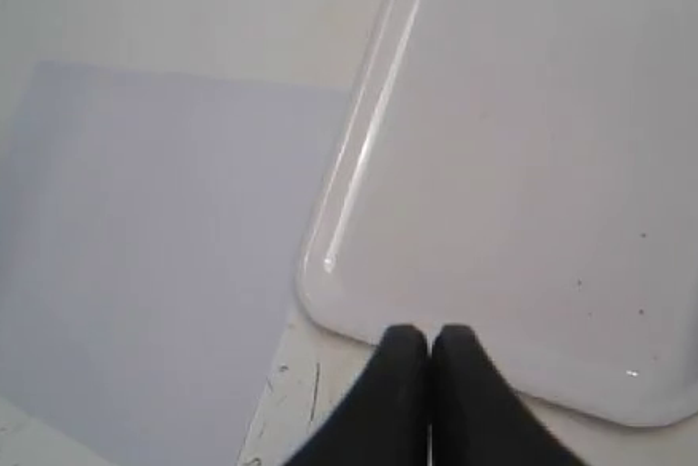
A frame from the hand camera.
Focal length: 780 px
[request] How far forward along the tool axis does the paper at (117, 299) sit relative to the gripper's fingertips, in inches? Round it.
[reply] ~11 inches
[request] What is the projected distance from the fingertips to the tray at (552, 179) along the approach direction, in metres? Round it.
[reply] ~0.20 metres
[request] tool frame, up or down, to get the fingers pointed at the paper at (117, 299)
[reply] down
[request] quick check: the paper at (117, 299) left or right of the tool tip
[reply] left
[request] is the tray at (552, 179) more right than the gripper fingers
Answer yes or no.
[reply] yes
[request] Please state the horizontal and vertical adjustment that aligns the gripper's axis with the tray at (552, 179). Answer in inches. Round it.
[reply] 2 inches to the right, then 1 inch down
